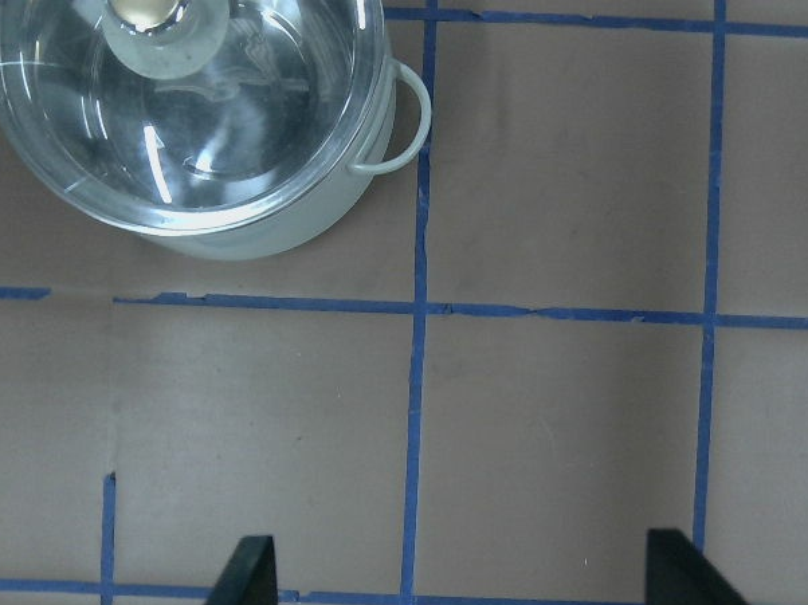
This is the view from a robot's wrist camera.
1. Along the hand's up/down axis, how far is the lid @ [181, 107] from the gripper's pointing line?
A) down: 0.178 m
B) up: 0.178 m
B
2. What's the horizontal offset of the lid @ [181, 107] from the tool tip in this view?
A) right: 0.177 m
B) left: 0.177 m
B
3. what's the forward distance to the lid @ [181, 107] from the fingertips along the gripper's axis
A) 0.307 m
B) 0.627 m
C) 2.617 m
D) 1.282 m
A
